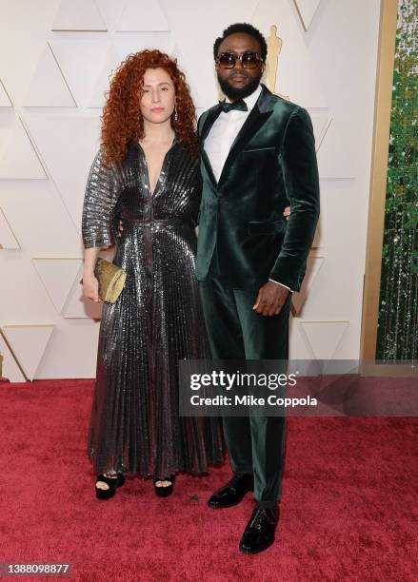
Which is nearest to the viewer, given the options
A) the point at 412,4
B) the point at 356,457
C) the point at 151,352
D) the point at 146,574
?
the point at 146,574

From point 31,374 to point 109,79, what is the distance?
6.31 feet

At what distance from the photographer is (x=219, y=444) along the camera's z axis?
99.2 inches

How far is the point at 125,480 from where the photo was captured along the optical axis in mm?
2619

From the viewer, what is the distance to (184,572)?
199cm

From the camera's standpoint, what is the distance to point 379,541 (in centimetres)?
217

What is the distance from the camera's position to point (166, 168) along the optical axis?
7.43ft

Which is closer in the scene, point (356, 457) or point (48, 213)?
point (356, 457)

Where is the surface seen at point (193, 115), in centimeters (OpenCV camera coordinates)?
(-6, -71, 239)

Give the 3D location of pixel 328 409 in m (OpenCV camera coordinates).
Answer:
(0.70, 0.69, 3.45)

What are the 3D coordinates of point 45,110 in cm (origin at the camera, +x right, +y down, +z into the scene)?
(-98, -108, 352)

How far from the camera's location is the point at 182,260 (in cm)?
234

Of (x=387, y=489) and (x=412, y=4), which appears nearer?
(x=387, y=489)

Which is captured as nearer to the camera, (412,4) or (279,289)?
(279,289)

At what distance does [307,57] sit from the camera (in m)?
3.50

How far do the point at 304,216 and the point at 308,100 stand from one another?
1.85 metres

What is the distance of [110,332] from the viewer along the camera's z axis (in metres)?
2.36

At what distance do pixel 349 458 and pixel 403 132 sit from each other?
6.43ft

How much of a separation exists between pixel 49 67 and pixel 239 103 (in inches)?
72.7

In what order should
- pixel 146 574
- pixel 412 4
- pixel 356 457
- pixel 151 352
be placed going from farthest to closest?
pixel 412 4
pixel 356 457
pixel 151 352
pixel 146 574

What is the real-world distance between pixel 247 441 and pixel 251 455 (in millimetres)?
79

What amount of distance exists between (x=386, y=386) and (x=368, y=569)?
6.08 ft

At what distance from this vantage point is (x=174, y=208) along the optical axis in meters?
2.29
